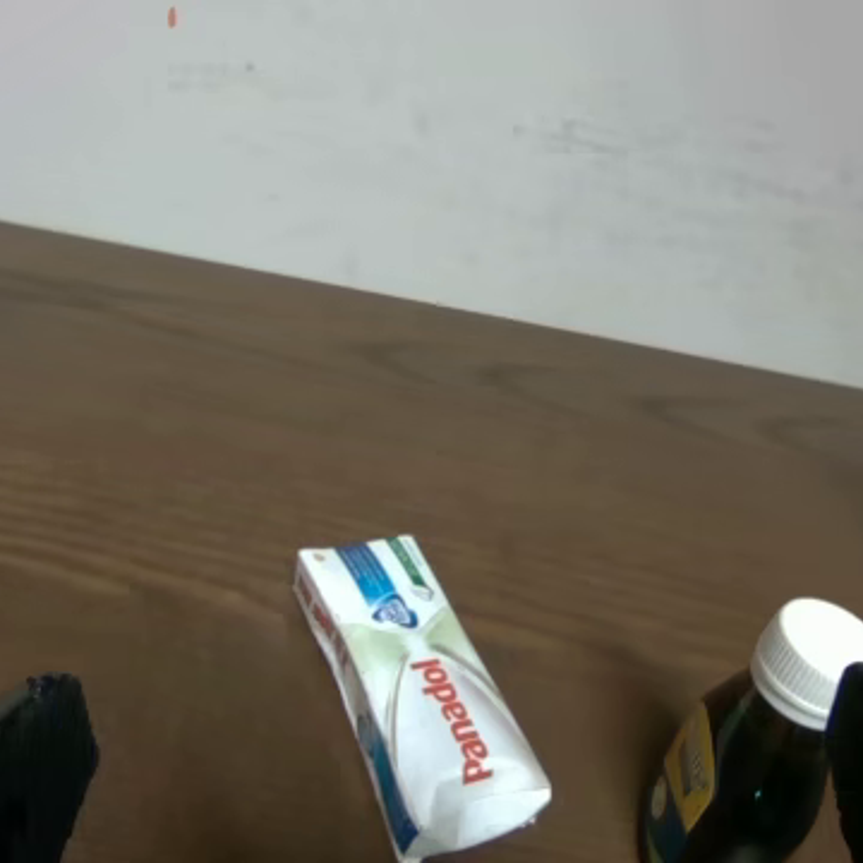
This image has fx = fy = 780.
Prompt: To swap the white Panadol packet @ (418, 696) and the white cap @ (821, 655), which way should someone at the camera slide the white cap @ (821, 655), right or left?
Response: Left.

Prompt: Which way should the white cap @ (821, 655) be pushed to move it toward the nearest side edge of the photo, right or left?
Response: Right.

